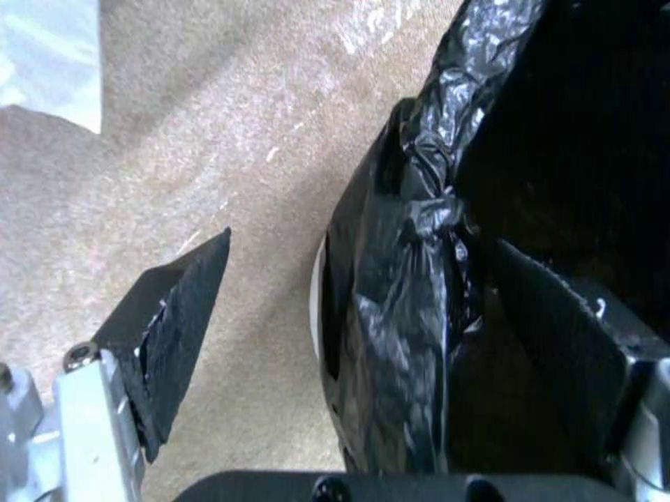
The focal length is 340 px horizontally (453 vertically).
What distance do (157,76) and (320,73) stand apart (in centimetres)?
16.3

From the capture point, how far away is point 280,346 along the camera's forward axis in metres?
0.360

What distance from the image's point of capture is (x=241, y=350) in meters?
0.351

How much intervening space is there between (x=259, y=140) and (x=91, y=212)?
164 mm

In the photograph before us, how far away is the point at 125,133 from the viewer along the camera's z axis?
0.322 m

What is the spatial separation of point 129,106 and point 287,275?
19.3 cm

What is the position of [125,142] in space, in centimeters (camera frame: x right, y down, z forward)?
(-19.5, -7.5, 32.2)

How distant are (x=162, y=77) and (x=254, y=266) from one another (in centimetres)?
16.3

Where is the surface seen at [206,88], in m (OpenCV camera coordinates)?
(-0.127, -0.120, 0.342)

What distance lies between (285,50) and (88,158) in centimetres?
20.5

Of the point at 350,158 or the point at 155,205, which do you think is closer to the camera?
the point at 155,205

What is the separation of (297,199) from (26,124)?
0.245m

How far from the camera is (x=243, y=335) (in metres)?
0.351

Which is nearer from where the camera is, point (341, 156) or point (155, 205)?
point (155, 205)

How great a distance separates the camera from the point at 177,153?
335 millimetres

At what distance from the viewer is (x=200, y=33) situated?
339mm

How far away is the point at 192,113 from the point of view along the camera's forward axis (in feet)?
1.109

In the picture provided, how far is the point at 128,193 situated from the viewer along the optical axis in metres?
0.323

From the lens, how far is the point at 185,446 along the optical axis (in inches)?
13.48

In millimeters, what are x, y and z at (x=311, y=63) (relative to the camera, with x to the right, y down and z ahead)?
(-23, -151, 370)
